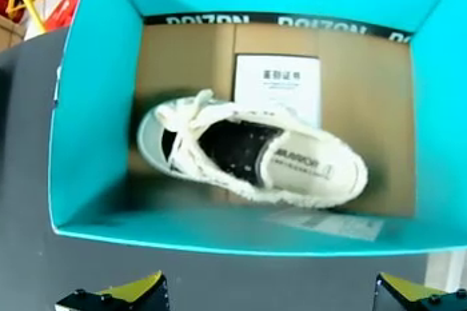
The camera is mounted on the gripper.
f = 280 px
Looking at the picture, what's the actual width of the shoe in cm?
8.2 centimeters
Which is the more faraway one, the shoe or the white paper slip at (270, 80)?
The white paper slip
